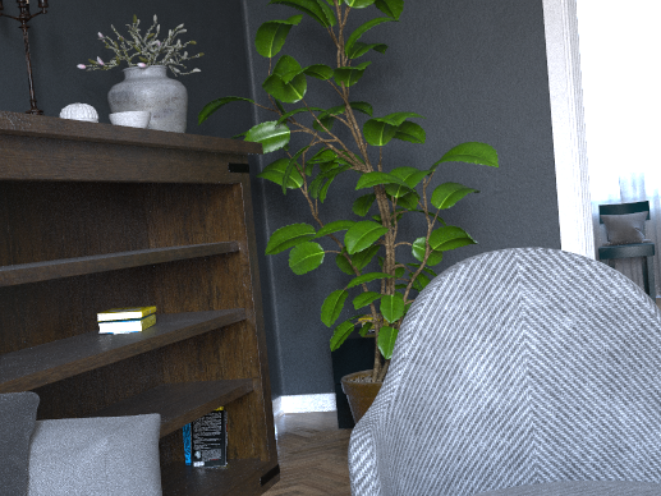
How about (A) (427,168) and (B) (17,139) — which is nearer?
(B) (17,139)

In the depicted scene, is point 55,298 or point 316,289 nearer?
point 55,298

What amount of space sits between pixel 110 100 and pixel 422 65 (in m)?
1.96

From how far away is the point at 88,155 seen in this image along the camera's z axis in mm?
2785

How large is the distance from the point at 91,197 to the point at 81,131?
3.15 ft

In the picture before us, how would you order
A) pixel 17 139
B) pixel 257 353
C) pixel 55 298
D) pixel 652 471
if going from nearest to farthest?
pixel 652 471 → pixel 17 139 → pixel 55 298 → pixel 257 353

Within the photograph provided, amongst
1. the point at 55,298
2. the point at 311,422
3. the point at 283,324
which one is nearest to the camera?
the point at 55,298

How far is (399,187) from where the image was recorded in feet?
13.3

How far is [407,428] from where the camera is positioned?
5.98ft

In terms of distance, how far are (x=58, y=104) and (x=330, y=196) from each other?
6.25ft

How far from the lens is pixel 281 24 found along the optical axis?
411 cm

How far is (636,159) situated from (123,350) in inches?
278

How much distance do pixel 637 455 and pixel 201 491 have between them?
190 centimetres

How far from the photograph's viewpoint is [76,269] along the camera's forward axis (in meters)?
2.74

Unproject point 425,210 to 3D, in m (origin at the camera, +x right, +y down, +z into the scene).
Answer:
(0.33, -0.13, 4.00)

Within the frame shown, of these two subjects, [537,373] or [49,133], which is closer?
[537,373]

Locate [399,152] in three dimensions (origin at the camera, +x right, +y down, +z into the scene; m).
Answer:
(0.31, -0.43, 5.15)

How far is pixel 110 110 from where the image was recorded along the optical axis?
354 cm

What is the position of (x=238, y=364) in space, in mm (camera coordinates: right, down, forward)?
(-318, 405, 3915)

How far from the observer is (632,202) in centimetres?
921

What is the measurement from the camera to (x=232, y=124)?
503cm

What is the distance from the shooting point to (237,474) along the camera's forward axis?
367cm

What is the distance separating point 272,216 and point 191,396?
1.84m
